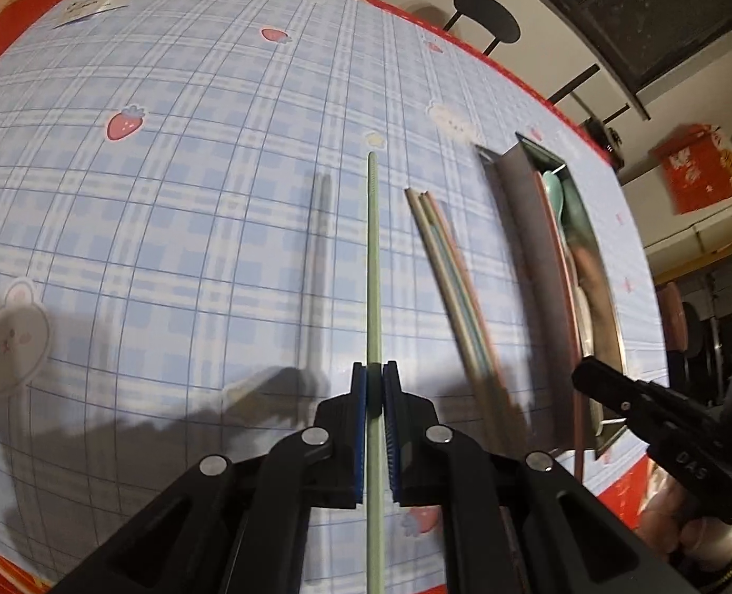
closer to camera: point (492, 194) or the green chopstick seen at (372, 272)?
the green chopstick seen at (372, 272)
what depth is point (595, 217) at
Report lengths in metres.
0.387 metres
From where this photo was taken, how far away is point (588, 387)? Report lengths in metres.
0.150 metres
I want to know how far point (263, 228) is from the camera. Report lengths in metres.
0.161 metres
